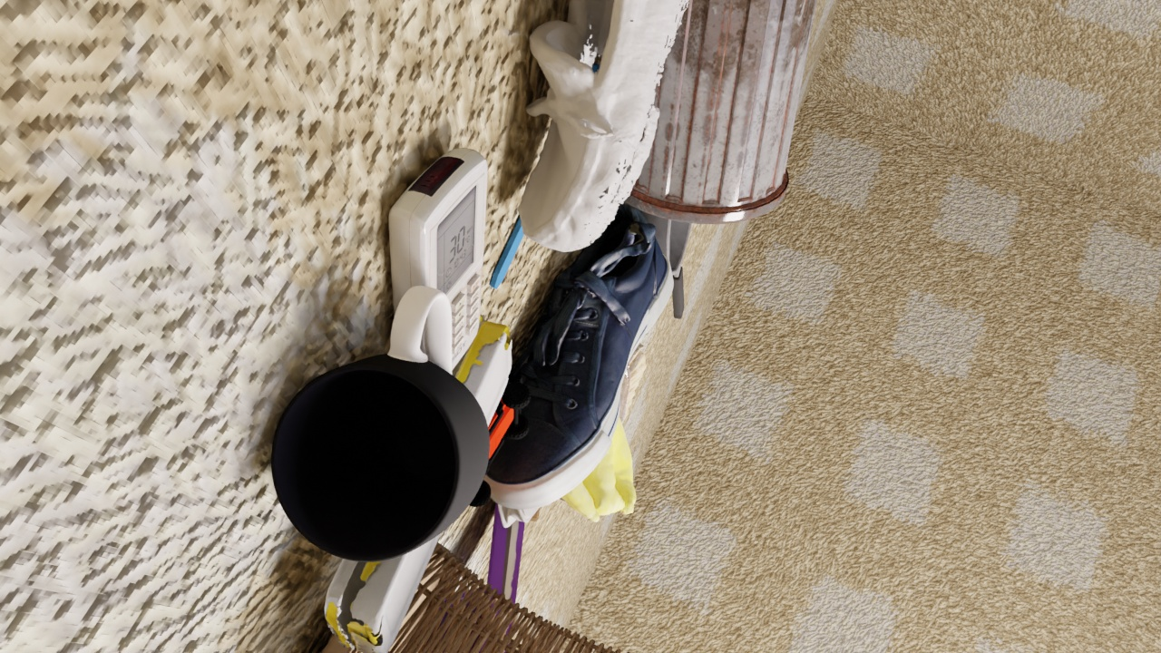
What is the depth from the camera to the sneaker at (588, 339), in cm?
67.2
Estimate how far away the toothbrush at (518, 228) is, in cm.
55.7
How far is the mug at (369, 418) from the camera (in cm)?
39.2
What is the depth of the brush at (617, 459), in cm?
90.4
